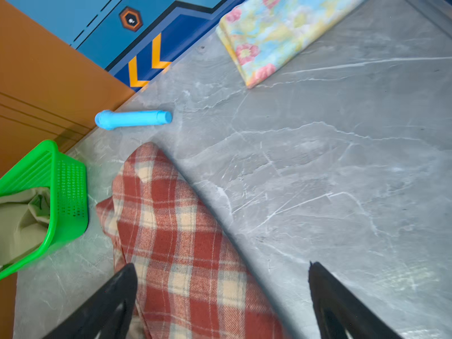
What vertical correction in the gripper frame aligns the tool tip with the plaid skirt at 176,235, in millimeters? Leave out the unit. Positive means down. 170
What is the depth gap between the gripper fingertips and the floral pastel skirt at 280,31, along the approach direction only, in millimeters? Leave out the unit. 324
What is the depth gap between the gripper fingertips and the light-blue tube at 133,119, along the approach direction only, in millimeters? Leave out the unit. 390
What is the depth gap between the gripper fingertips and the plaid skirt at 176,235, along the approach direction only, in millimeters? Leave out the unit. 189
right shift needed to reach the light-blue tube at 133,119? No.
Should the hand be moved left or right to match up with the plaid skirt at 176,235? left
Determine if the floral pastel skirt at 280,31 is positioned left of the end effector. No.
